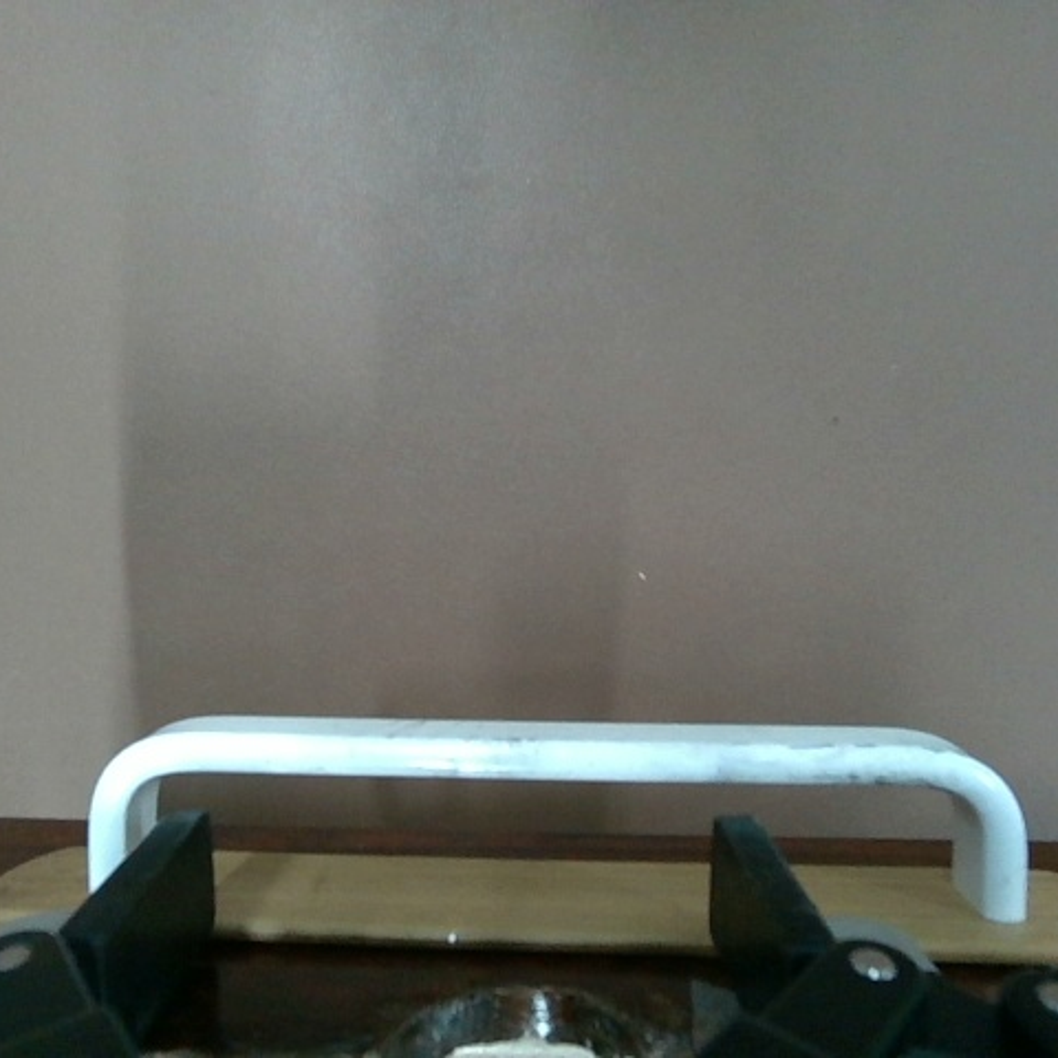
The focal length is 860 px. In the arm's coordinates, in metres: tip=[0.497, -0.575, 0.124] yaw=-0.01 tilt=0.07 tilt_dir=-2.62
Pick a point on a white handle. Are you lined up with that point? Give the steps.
White handle: at (554, 750)
Where the gripper would land: (511, 666)
Offset right in the image: about 0.018 m
Offset up in the image: about 0.023 m, after correcting for the viewing angle (in raw pixels, the point is below the landing spot)
Image right, in the arm's axes = (cos(yaw), sin(yaw)) = (cos(-0.01), sin(-0.01)) = (1.000, -0.010)
Image up, in the arm's axes = (-sin(yaw), cos(yaw)) = (0.010, 1.000)
Move = offset right * image right + offset up * image up = 0.018 * (1.000, -0.010) + 0.023 * (0.010, 1.000) = (0.018, 0.023) m
New position = tip + move = (0.497, -0.575) + (0.018, 0.023) = (0.515, -0.552) m
Length of the move = sqrt(0.018^2 + 0.023^2) = 0.029 m
Lined up (within 0.02 m)? 0.029 >= 0.02, so no
